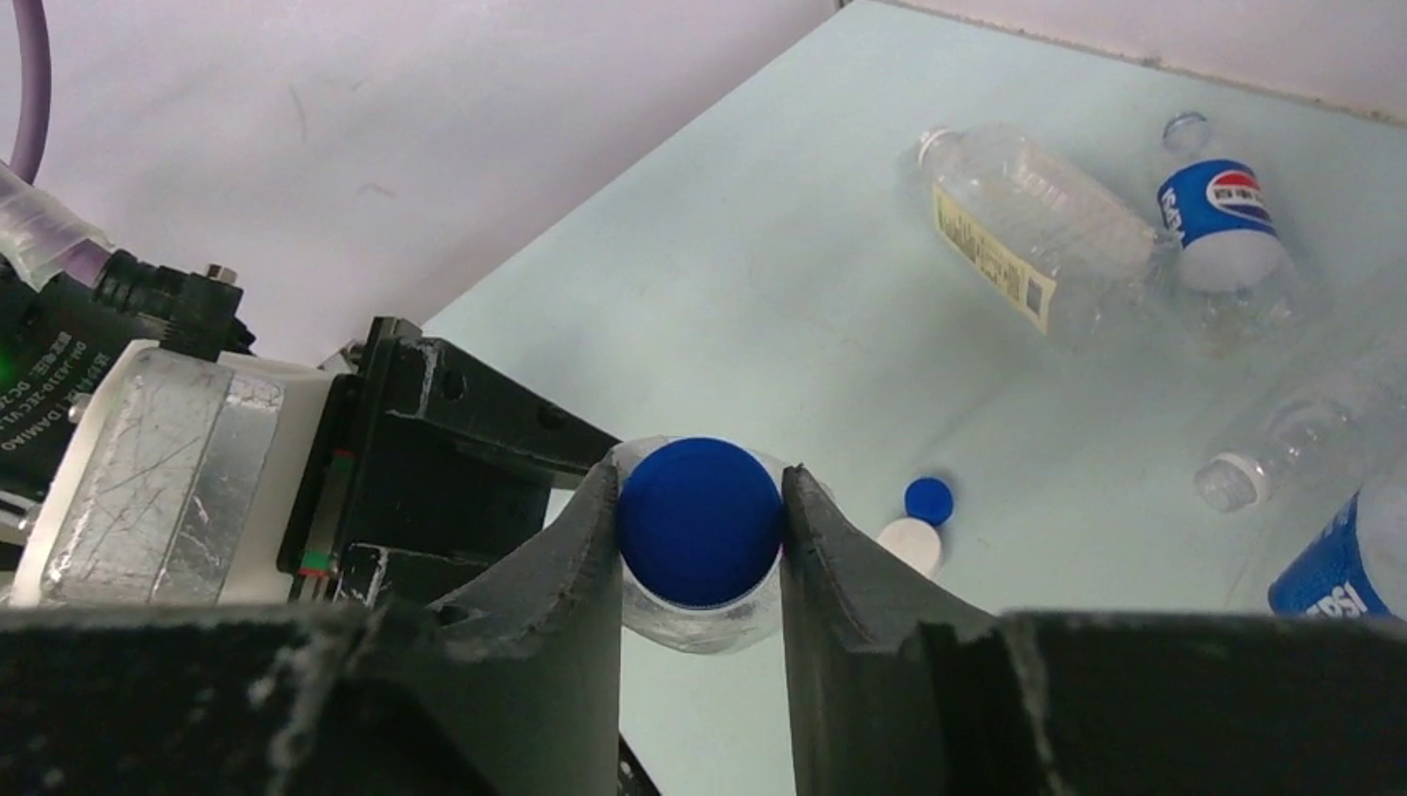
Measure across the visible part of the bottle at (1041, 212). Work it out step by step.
True span ≈ 9.6 cm
Opposite edges: (986, 277), (1079, 170)
Apparent span = √((1079 - 986)² + (277 - 170)²) = 142 px
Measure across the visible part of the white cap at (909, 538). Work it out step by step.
True span ≈ 3.7 cm
Opposite edges: (889, 524), (939, 559)
Apparent span = √((939 - 889)² + (559 - 524)²) = 61 px
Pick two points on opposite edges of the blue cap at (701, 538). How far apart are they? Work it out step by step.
True span ≈ 2.9 cm
Opposite edges: (701, 438), (701, 607)
Apparent span = 607 - 438 = 169 px
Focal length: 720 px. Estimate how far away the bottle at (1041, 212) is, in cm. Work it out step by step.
Depth = focal length · true span / apparent span = 720 · 9.6 / 142 = 48.7 cm
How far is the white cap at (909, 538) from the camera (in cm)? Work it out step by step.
Depth = focal length · true span / apparent span = 720 · 3.7 / 61 = 43.7 cm
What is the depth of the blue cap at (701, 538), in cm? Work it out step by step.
Depth = focal length · true span / apparent span = 720 · 2.9 / 169 = 12.4 cm
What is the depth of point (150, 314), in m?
0.126
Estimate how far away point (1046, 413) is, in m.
0.478
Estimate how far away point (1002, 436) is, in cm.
47.8
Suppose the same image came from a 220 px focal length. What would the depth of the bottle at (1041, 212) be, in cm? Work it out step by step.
Depth = focal length · true span / apparent span = 220 · 9.6 / 142 = 14.9 cm
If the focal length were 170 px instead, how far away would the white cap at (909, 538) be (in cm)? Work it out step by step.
Depth = focal length · true span / apparent span = 170 · 3.7 / 61 = 10.3 cm
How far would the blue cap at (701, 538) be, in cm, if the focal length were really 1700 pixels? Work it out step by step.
Depth = focal length · true span / apparent span = 1700 · 2.9 / 169 = 29.2 cm
